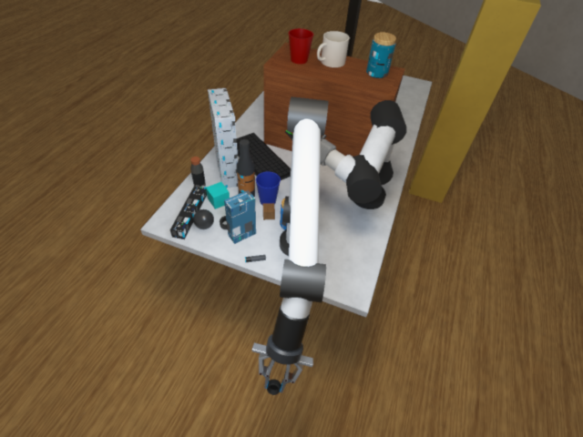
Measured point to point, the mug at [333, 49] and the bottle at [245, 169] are 0.52 m apart.
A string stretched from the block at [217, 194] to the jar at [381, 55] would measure 0.71 m.
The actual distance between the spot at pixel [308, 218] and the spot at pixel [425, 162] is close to 1.68 m.
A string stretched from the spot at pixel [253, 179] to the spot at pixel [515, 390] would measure 1.45 m.
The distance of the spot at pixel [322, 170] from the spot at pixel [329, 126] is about 0.17 m.
